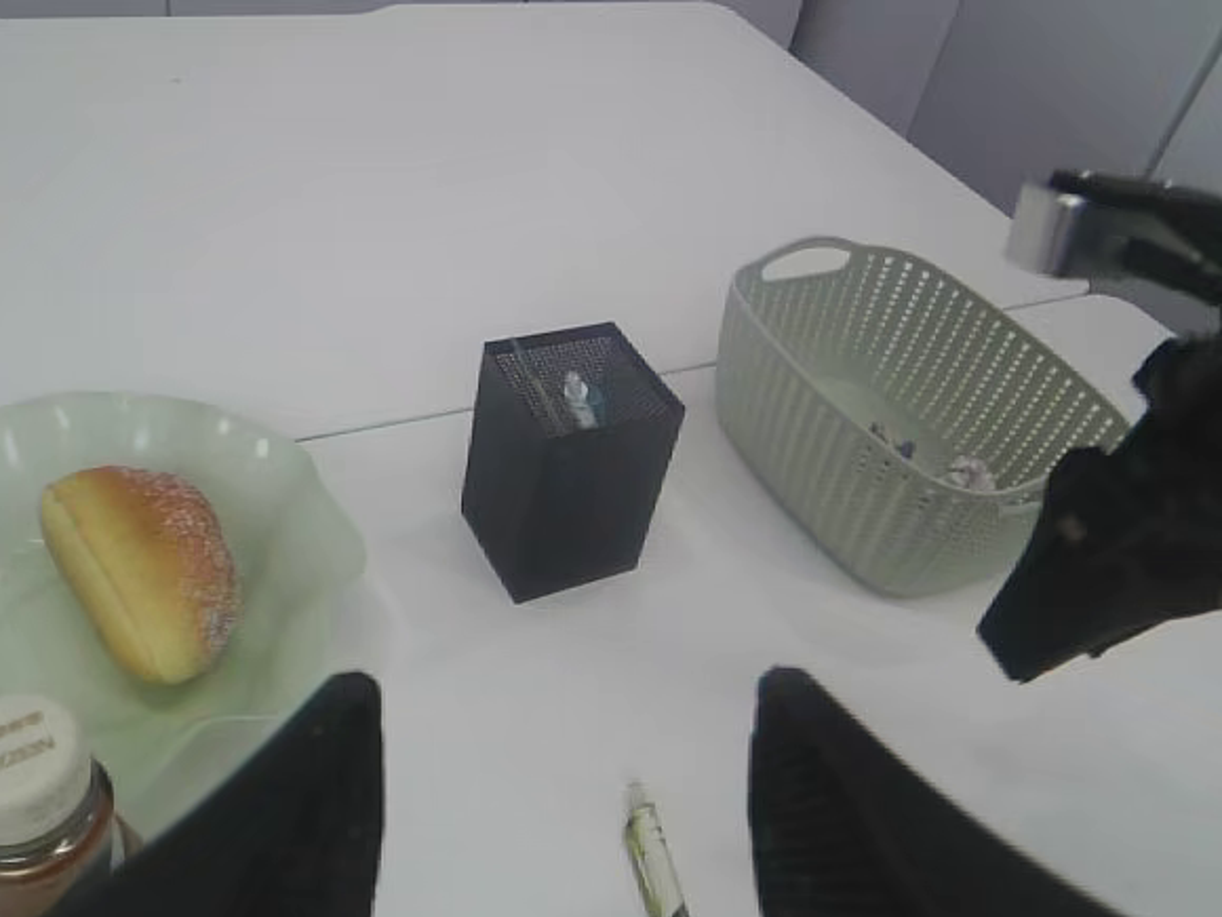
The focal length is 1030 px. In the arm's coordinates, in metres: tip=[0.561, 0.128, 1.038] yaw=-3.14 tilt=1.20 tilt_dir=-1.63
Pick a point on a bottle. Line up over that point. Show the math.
Bottle: pixel (34, 833)
Spot straight below the gripper: below the picture
Error right in the picture: about -0.100 m
Error up in the picture: about 0.051 m
Picture right, in the arm's axes = (cos(yaw), sin(yaw)) = (cos(-3.14), sin(-3.14)) = (-1.000, -0.002)
Picture up, in the arm's axes = (-sin(yaw), cos(yaw)) = (0.002, -1.000)
Move = error right * picture right + error up * picture up = -0.100 * (-1.000, -0.002) + 0.051 * (0.002, -1.000) = (0.100, -0.051) m
Goal = tip + move = (0.561, 0.128) + (0.100, -0.051) = (0.661, 0.077) m
Length of the move = sqrt(0.100^2 + (-0.051)^2) = 0.112 m
Lined up already (within 0.02 m)? 0.112 >= 0.02, so no
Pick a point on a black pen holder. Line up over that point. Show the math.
Black pen holder: pixel (578, 420)
Spot straight below the gripper: below the picture
Error right in the picture: about 0.037 m
Error up in the picture: about 0.273 m
Picture right, in the arm's axes = (cos(yaw), sin(yaw)) = (cos(-3.14), sin(-3.14)) = (-1.000, -0.002)
Picture up, in the arm's axes = (-sin(yaw), cos(yaw)) = (0.002, -1.000)
Move = error right * picture right + error up * picture up = 0.037 * (-1.000, -0.002) + 0.273 * (0.002, -1.000) = (-0.036, -0.273) m
Goal = tip + move = (0.561, 0.128) + (-0.036, -0.273) = (0.525, -0.145) m
Length of the move = sqrt((-0.036)^2 + (-0.273)^2) = 0.275 m
Lined up already (within 0.02 m)? 0.275 >= 0.02, so no
